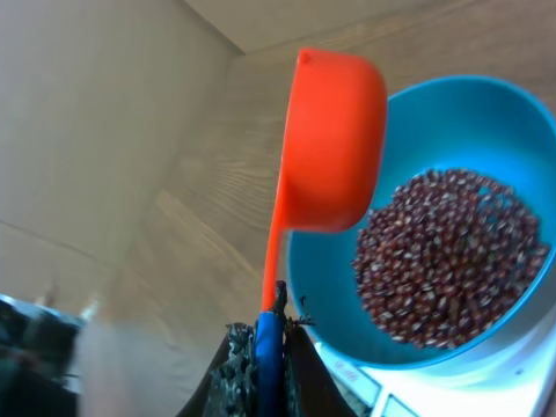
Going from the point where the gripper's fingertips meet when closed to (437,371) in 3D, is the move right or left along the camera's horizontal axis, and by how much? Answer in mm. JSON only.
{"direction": "right", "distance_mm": 89}

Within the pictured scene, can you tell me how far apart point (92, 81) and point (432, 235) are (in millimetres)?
830

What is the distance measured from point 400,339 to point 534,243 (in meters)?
0.089

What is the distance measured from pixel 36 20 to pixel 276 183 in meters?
0.643

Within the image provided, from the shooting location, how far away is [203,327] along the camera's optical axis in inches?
19.66

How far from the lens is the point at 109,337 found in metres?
0.752

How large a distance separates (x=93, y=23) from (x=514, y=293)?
90.9 cm

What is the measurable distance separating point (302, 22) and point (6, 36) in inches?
23.32

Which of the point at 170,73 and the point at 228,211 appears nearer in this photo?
the point at 228,211

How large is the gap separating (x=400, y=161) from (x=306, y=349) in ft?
0.734

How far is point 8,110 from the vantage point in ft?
2.533

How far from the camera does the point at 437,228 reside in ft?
0.791

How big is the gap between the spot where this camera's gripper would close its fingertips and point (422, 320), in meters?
0.150

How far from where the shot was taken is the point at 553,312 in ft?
0.622

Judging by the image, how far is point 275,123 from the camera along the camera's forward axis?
607 mm

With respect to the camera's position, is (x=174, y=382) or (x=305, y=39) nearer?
(x=174, y=382)

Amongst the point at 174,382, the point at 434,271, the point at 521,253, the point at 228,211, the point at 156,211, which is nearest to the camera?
the point at 521,253

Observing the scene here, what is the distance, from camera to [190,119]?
94.7 centimetres

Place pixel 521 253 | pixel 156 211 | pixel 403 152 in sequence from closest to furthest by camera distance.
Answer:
pixel 521 253 → pixel 403 152 → pixel 156 211

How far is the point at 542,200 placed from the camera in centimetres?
20.4

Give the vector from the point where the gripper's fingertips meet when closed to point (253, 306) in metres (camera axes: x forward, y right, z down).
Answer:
(0.343, -0.029, 0.079)

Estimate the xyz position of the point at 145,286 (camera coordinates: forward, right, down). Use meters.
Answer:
(0.725, -0.255, 0.150)

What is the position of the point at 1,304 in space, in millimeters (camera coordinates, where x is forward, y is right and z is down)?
(220, -162, 56)

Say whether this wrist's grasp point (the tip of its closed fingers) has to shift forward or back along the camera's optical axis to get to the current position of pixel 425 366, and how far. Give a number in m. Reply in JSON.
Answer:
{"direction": "forward", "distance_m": 0.062}

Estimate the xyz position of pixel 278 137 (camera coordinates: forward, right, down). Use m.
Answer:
(0.575, 0.001, -0.109)

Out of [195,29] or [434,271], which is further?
[195,29]

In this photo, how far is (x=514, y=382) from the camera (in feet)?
0.646
